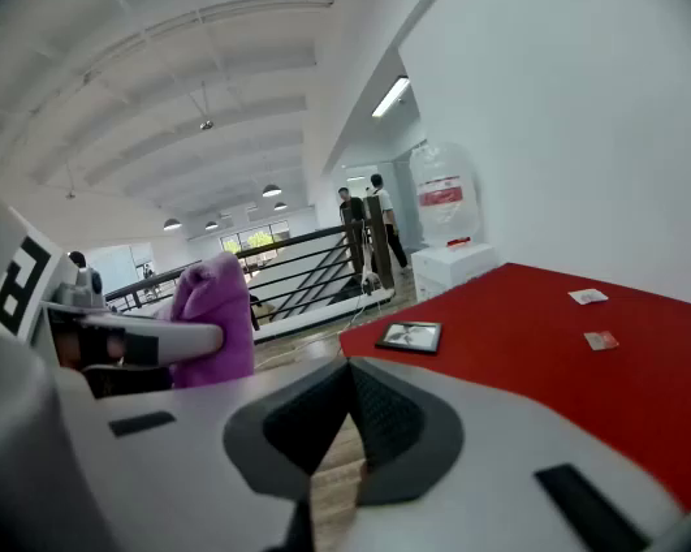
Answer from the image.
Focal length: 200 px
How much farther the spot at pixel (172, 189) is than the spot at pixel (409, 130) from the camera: 65cm.
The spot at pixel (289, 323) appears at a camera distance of 246cm.
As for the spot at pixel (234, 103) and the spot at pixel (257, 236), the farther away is the spot at pixel (257, 236).
